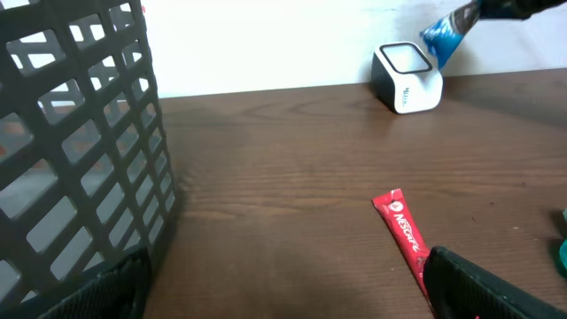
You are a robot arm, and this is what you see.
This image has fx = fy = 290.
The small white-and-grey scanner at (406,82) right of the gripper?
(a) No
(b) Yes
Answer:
(b)
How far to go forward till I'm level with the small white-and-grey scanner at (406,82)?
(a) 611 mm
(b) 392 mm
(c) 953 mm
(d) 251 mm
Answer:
(b)
